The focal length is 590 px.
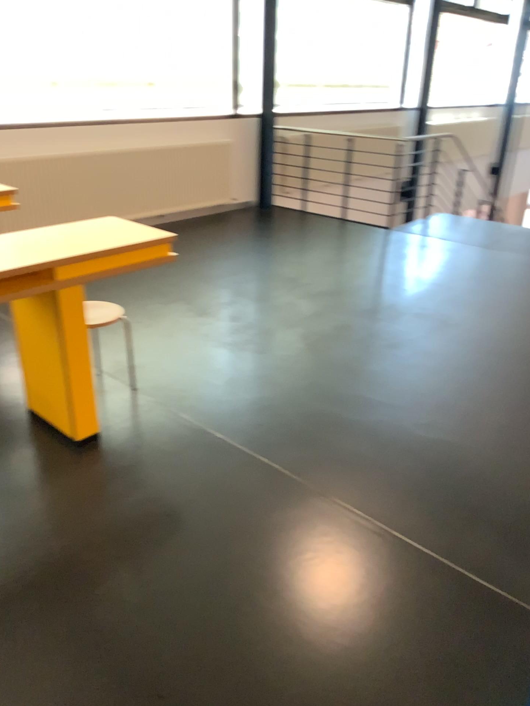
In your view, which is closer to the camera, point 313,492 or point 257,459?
point 313,492

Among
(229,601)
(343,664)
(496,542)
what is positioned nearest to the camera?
(343,664)

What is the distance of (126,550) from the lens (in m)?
2.11

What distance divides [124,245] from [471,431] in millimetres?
1882

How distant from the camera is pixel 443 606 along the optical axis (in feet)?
6.36

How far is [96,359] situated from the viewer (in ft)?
11.6

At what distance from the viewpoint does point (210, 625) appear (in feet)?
6.03

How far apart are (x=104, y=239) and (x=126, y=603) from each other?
149 centimetres

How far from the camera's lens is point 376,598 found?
1.96 metres

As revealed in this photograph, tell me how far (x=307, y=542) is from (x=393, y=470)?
24.5 inches

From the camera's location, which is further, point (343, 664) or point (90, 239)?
point (90, 239)

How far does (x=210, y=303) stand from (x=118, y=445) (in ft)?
6.20

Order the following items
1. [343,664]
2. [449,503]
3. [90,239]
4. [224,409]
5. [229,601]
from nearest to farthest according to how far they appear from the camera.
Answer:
[343,664] < [229,601] < [449,503] < [90,239] < [224,409]

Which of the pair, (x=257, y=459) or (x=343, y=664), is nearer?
(x=343, y=664)

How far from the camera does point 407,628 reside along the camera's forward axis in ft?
6.08

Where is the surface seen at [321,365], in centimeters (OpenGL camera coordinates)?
(34, -7, -353)

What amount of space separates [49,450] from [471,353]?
8.42ft

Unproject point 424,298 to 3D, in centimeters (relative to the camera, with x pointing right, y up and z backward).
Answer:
(126, 43, -465)

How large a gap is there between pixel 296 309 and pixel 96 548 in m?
2.62

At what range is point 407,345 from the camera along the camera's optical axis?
383 centimetres

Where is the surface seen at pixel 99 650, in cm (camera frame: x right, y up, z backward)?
(-49, -88, -175)

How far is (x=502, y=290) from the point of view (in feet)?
16.0

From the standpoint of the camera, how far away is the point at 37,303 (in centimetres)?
255
